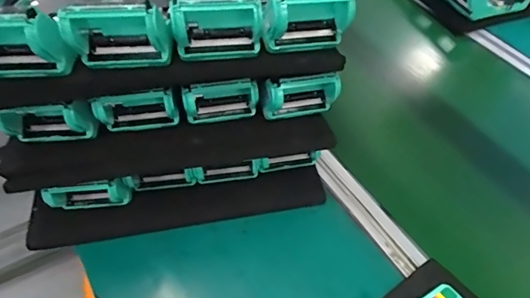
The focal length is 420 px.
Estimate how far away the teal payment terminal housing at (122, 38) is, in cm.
36.4
